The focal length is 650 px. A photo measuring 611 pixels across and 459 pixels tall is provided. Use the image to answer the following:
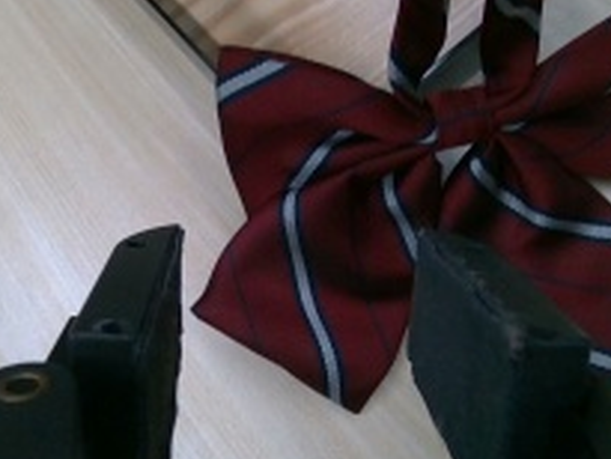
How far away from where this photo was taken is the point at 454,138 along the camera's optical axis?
18.5cm

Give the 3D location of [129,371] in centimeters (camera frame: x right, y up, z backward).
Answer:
(-1.9, -1.6, -7.0)

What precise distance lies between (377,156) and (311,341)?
0.190 ft

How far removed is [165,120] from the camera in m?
0.239

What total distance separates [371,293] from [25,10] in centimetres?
18.5

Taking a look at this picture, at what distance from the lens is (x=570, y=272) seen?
0.204 meters

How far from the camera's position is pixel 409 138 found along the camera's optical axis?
0.183 m

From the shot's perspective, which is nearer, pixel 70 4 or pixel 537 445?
pixel 537 445

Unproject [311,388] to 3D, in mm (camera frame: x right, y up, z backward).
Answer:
(1, -51, -209)

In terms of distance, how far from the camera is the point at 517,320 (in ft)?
0.241

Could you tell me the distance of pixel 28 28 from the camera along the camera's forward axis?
0.257 m

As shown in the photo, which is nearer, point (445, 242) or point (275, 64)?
point (445, 242)

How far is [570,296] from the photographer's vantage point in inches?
7.90

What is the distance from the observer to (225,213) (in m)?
0.227

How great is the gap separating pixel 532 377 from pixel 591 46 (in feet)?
0.445

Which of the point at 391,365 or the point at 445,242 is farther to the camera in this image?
the point at 391,365

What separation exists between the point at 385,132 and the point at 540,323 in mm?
115
